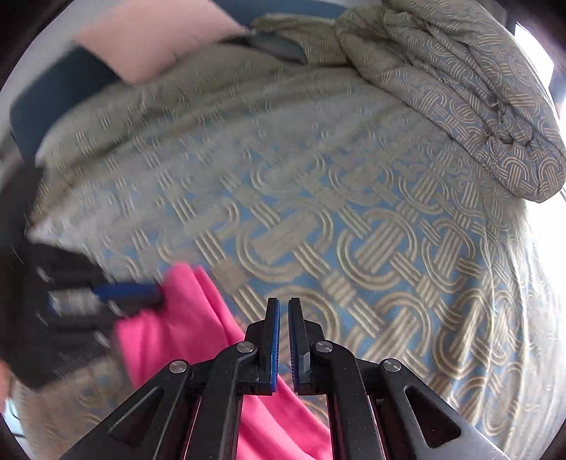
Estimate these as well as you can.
The camera is separated from the surface at <450, 317> by 13.0 cm.
The camera is separated from the surface at <157, 181> by 21.0 cm.
The camera is separated from the surface at <238, 102> by 29.0 cm.
The camera is separated from the surface at <408, 147> by 23.6 cm.
